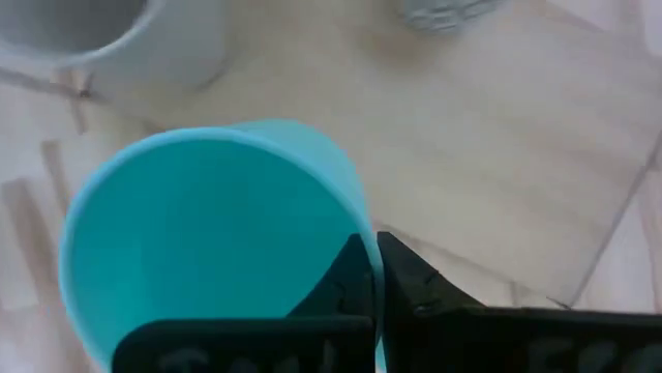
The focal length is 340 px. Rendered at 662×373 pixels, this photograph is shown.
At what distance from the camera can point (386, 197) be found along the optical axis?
25.3 cm

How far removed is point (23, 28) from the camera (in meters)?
0.137

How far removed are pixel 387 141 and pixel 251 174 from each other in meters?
0.131

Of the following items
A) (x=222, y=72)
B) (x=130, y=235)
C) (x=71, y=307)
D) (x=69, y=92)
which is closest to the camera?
(x=71, y=307)

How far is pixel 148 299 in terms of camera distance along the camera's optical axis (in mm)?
120

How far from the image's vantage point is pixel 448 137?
24.9 centimetres

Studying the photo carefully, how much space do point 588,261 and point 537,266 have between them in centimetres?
4.1

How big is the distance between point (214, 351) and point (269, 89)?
0.228m

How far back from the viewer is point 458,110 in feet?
0.811

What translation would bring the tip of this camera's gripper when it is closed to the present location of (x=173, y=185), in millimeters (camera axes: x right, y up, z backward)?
(-70, 20, -15)

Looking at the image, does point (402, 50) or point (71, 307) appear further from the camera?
point (402, 50)

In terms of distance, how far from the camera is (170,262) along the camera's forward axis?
129mm

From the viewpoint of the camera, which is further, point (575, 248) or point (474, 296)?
point (474, 296)

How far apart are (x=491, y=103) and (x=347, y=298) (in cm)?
23.3

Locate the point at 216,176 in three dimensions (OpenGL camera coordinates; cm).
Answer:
(-4.8, 0.5, -13.8)

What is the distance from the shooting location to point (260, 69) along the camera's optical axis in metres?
0.241

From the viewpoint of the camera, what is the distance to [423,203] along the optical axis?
10.00 inches

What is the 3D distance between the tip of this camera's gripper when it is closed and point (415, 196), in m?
0.154

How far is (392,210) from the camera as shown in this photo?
0.254 meters

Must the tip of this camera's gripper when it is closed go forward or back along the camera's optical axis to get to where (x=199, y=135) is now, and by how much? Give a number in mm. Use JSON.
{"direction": "back", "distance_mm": 25}

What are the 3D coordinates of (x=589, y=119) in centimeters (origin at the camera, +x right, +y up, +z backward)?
(19.3, 5.2, -25.0)

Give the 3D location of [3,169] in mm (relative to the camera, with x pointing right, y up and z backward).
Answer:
(-284, 17, -287)

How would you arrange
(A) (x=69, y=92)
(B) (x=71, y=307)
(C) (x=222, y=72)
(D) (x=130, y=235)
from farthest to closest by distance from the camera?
1. (A) (x=69, y=92)
2. (C) (x=222, y=72)
3. (D) (x=130, y=235)
4. (B) (x=71, y=307)

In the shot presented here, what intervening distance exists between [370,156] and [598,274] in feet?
0.815

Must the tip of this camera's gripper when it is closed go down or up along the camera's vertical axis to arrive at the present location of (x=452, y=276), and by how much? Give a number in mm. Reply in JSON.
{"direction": "down", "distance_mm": 61}

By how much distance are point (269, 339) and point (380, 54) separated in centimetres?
23.9

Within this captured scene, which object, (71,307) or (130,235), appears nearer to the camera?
(71,307)
